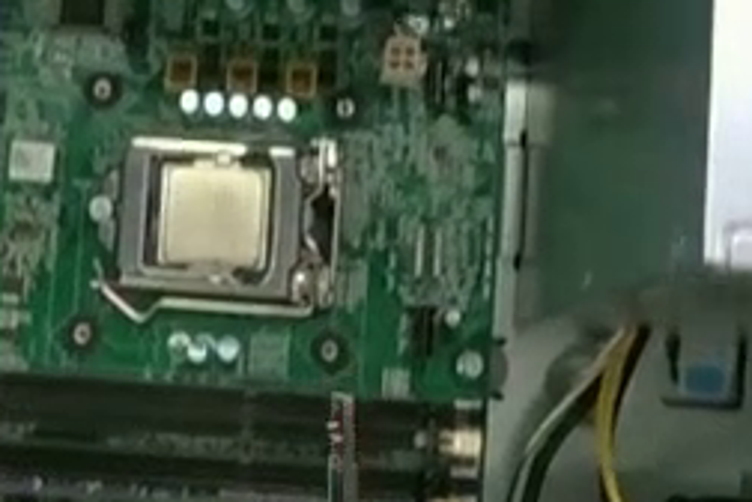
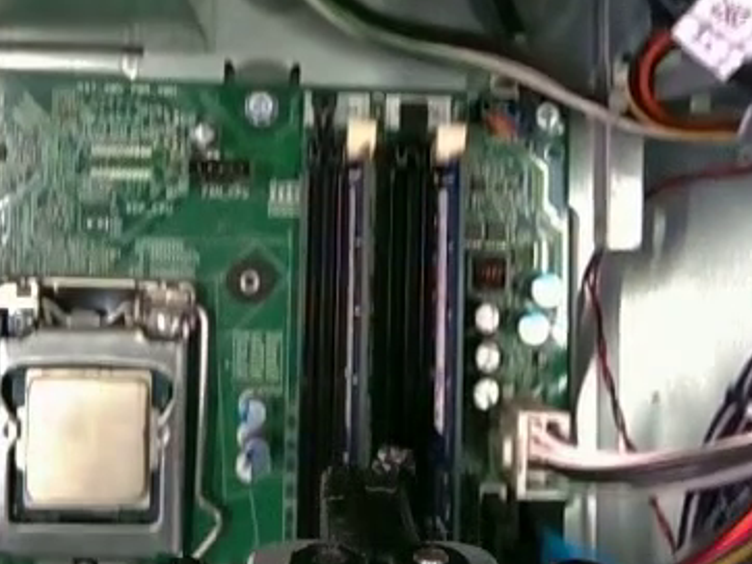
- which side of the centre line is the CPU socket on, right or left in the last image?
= left
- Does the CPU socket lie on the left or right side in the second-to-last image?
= left
